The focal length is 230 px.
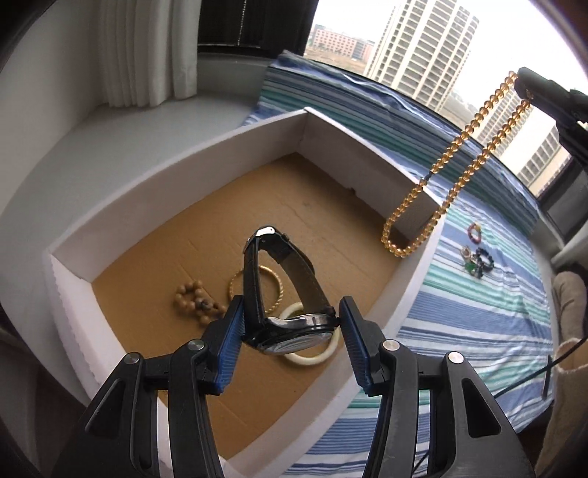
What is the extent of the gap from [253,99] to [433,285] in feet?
2.117

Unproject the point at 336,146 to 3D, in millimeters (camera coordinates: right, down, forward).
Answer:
(80, -172, 373)

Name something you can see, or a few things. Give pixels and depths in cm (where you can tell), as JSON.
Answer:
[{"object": "wooden bead bracelet", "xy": [194, 299]}, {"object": "gold bangle", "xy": [273, 290]}, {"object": "black wristwatch", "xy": [290, 332], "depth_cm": 8.5}, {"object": "white box", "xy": [176, 169], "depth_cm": 24.5}, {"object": "white bangle", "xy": [313, 360]}]

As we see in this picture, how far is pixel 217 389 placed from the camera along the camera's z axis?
60 millimetres

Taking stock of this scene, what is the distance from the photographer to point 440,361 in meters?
0.061

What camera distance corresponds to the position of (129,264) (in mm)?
251

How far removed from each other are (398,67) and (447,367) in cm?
80.5

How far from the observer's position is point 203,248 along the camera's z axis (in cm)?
28.9

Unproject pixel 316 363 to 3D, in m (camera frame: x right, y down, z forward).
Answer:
(0.028, 0.138, 0.235)

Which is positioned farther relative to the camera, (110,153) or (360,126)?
(360,126)

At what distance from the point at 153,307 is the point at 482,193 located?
0.927m

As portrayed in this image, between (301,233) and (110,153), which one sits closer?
(301,233)

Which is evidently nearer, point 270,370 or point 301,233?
point 270,370

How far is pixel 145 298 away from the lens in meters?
0.236

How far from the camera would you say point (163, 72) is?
0.417 metres

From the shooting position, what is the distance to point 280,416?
0.655 feet

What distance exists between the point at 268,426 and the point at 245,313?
0.195 meters

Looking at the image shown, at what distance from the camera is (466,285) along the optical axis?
0.360 meters
